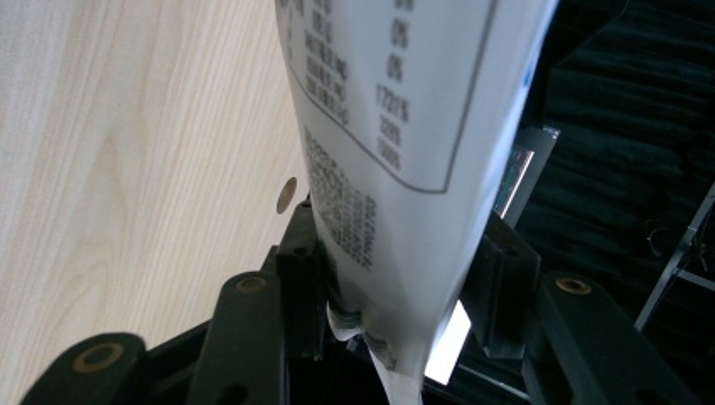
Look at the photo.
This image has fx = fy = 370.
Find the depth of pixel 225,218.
Roughly 326 mm from the viewpoint.

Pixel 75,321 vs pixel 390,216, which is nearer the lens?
I'd say pixel 390,216.

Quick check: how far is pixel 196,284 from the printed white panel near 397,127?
roughly 321 mm

